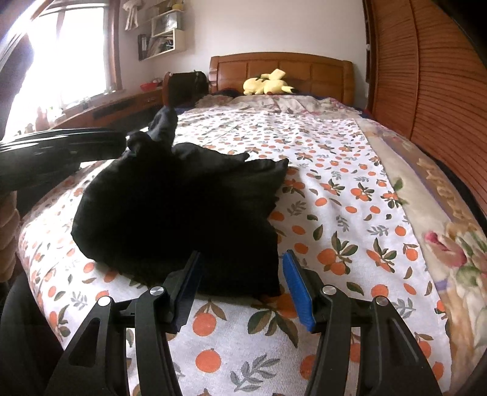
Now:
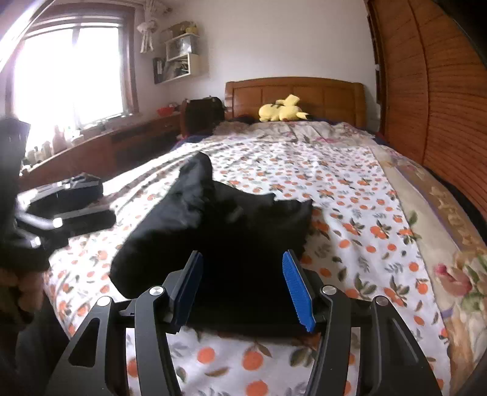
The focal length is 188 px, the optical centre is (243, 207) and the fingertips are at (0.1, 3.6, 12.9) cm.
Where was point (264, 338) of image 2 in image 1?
[219, 296]
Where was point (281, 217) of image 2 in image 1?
[254, 176]
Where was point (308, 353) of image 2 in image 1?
[271, 318]
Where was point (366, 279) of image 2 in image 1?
[345, 238]
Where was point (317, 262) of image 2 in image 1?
[290, 220]
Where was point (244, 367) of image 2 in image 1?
[196, 331]
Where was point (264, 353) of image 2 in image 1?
[217, 315]
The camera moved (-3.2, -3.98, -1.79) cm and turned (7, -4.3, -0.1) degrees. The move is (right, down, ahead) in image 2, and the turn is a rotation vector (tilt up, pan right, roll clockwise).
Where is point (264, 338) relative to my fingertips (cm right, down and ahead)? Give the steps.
Match in image 1: (219, 296)
Lens distortion: too large to triangulate
Depth by eye ≈ 16.0 cm
Right of the camera ≈ 2.2 cm
Down from the camera ≈ 13.7 cm
Offset = (right, down, depth) - fingertips = (2.2, 13.7, 16.0) - (0.1, 3.6, 12.9) = (2.1, 10.1, 3.1) cm
If I closed now, would that point be between the fingertips? no
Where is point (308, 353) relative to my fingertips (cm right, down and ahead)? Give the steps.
Match in image 1: (271, 318)
Lens distortion: too large to triangulate
Depth by eye ≈ 13.4 cm
Right of the camera ≈ 6.4 cm
Down from the camera ≈ 14.4 cm
Offset = (right, down, depth) - fingertips = (6.4, 14.4, 13.4) - (0.1, 3.6, 12.9) = (6.3, 10.8, 0.5) cm
If I closed now, would that point be between the fingertips? no
